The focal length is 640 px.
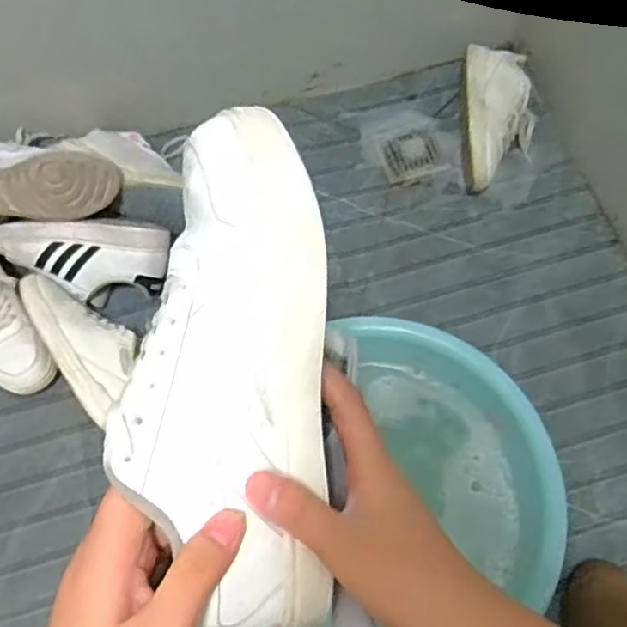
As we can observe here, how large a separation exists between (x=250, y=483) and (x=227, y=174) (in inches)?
5.44

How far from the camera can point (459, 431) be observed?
73.0cm

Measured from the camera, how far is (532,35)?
3.197 ft

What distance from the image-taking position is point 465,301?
87.1cm

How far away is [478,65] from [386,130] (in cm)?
16.1

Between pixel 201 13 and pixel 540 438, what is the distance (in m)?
0.716

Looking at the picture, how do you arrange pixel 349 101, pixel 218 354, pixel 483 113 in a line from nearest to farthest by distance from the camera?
1. pixel 218 354
2. pixel 483 113
3. pixel 349 101

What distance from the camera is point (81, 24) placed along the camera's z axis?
871 mm

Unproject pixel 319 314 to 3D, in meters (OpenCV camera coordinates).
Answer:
(0.003, 0.001, 0.297)

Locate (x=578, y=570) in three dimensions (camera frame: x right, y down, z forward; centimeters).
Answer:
(29.1, 28.3, 70.2)

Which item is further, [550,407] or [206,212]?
[550,407]

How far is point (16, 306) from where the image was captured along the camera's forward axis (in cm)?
81.8

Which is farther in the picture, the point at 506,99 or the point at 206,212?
the point at 506,99

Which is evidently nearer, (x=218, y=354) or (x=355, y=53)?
(x=218, y=354)

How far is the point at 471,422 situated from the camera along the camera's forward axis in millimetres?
732

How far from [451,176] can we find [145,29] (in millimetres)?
484

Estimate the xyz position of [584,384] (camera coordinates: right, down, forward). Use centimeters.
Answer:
(34.4, 9.0, 81.1)

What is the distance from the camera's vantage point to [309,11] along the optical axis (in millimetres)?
925

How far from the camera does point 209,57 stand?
0.937 meters

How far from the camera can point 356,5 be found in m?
0.937

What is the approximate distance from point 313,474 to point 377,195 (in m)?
0.703

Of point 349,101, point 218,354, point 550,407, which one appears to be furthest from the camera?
point 349,101

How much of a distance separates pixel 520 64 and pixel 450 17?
5.17 inches
